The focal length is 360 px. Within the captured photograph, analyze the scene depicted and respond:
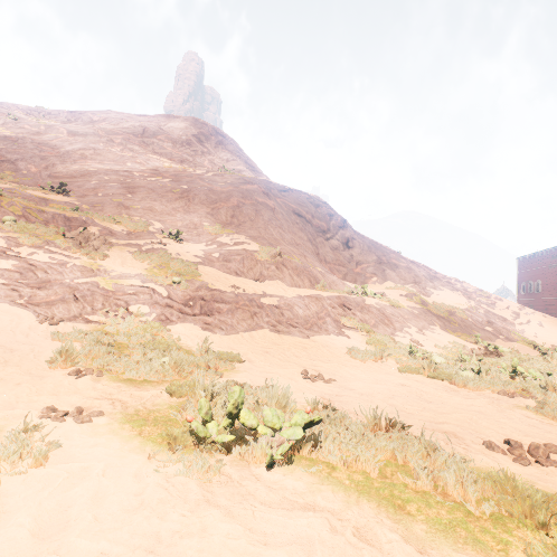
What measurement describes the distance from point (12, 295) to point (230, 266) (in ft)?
22.9

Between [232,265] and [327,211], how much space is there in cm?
1547

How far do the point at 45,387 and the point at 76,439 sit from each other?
5.67 ft

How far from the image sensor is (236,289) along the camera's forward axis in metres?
10.7

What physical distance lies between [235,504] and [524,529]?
5.92 ft

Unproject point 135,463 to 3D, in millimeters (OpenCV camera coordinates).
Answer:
(-1029, 1332, 2701)

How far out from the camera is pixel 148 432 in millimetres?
3325

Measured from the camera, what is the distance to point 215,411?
3540 mm

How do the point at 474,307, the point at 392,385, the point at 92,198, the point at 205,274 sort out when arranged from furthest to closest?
the point at 474,307 > the point at 92,198 > the point at 205,274 > the point at 392,385

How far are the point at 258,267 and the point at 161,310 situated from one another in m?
5.76

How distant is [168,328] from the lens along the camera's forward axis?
807cm

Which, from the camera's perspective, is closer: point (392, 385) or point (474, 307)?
point (392, 385)

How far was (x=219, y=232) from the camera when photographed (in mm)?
16490

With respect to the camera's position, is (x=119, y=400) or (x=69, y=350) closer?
(x=119, y=400)

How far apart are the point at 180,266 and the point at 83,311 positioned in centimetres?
345

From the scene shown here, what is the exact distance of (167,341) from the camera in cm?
692

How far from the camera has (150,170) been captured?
76.1ft

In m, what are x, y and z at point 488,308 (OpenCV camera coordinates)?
(15.12, 2.08, 25.51)

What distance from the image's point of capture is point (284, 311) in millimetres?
10614

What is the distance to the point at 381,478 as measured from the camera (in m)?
2.85

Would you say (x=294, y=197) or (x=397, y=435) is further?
(x=294, y=197)

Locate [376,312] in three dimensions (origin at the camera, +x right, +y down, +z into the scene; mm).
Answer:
(3643, 1236, 13270)

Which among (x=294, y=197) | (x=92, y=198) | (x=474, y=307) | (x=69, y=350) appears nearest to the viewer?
(x=69, y=350)
